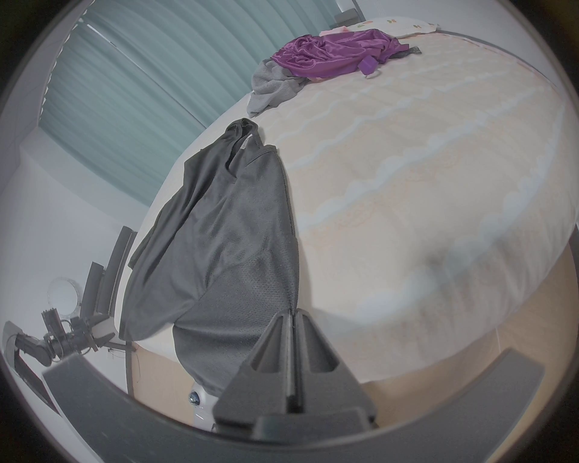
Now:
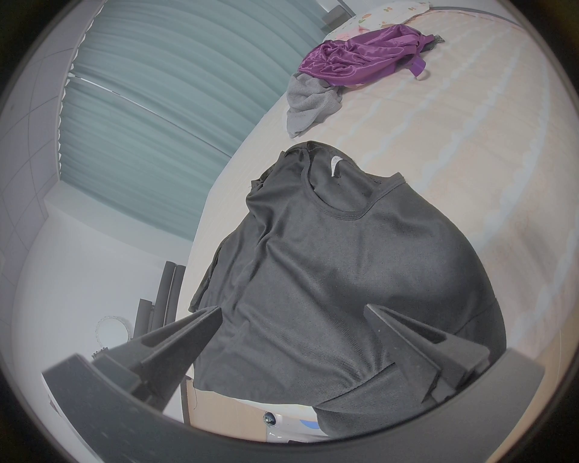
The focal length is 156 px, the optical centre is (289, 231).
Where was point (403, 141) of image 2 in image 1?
[316, 124]
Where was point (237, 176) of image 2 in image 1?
[200, 147]
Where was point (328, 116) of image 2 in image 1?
[282, 102]
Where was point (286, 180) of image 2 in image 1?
[217, 150]
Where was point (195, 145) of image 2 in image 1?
[174, 110]
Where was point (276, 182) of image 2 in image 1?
[211, 152]
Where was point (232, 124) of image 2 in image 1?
[216, 96]
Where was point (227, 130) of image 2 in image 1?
[209, 101]
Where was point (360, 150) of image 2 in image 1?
[283, 130]
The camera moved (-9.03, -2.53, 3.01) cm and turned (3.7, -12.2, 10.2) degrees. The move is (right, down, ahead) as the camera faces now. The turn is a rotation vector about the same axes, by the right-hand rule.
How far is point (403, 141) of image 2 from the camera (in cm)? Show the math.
Same point in image 1: (316, 124)
Lens distortion: too large to triangulate
Depth by eye ≈ 14.6 cm
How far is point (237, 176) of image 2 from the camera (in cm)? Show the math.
Same point in image 1: (200, 147)
Lens distortion: too large to triangulate
Depth by eye ≈ 67.8 cm
